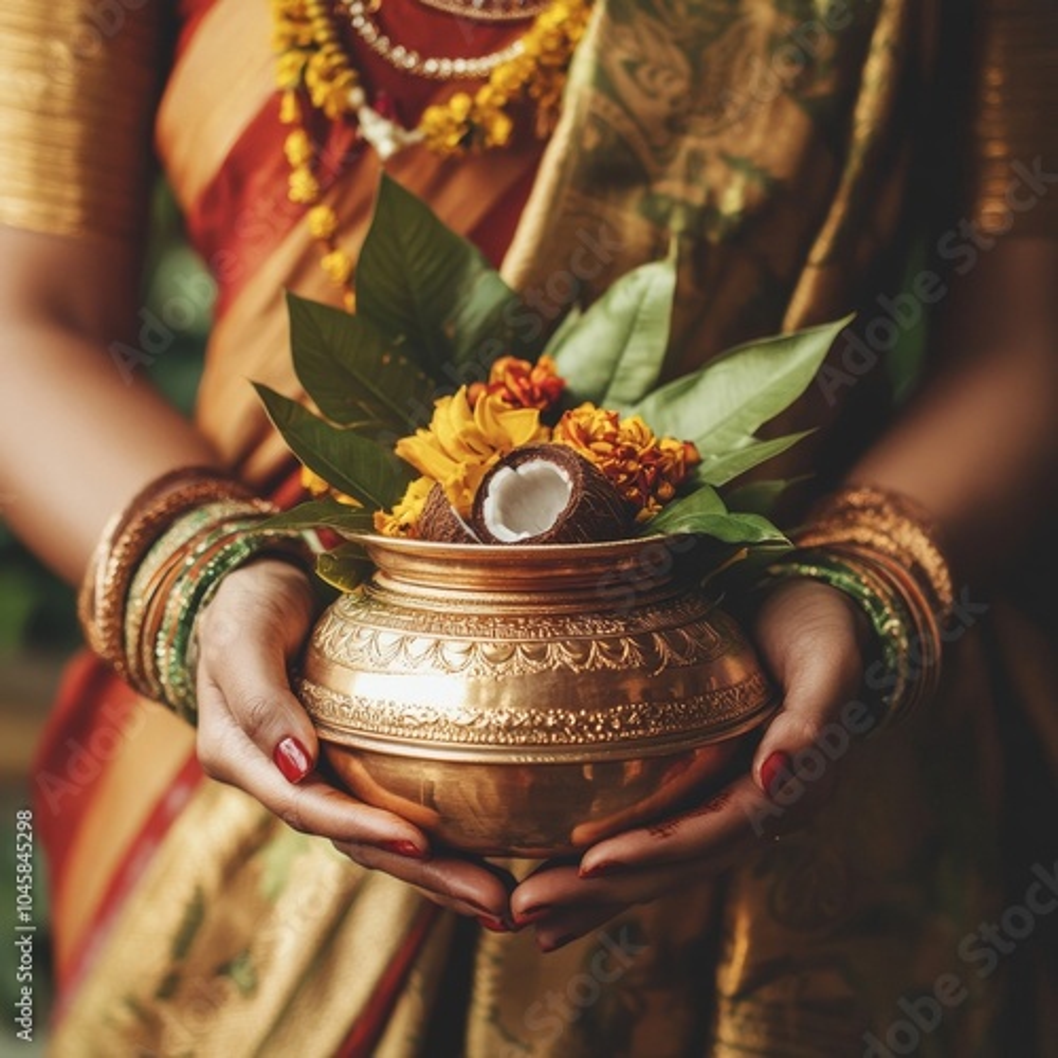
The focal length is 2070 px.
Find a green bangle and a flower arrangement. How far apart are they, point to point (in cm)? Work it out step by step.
Green bangle: at (870, 606), depth ~ 79.4 cm
Flower arrangement: at (519, 409), depth ~ 74.9 cm
Difference across the image ~ 15.3 cm
Depth difference = 79.4 - 74.9 = 4.5 cm
Straight-line distance = sqrt(difference across the image**2 + depth difference**2) = sqrt(15.3**2 + 4.5**2) = 15.9 cm
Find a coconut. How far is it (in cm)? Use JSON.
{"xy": [549, 500], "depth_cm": 71.1}
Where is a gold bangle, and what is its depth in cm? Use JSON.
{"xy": [883, 582], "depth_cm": 80.4}
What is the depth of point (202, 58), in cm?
91.0
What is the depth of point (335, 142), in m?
0.889
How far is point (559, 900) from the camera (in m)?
0.690
